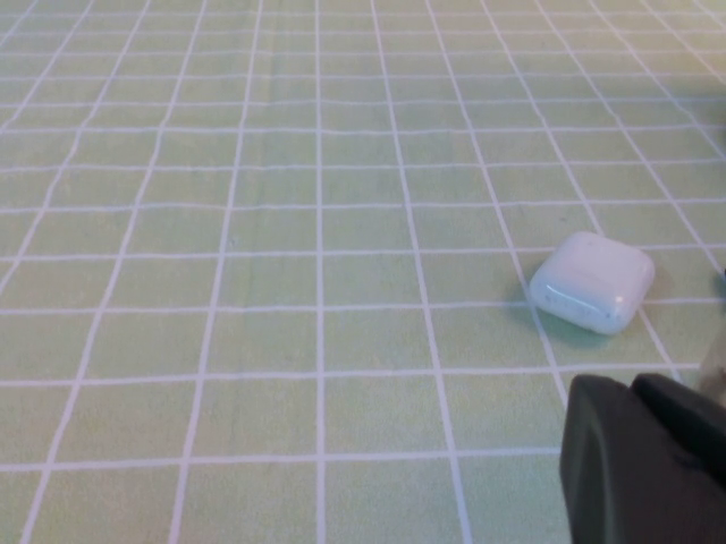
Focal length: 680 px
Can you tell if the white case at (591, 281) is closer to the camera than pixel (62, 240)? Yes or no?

Yes.

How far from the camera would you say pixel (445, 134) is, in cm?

42.4cm.

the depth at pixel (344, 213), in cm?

36.2cm.

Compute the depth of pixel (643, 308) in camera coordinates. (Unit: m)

0.311m.

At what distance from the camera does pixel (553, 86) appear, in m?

0.472m.

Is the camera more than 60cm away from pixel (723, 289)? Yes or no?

No.

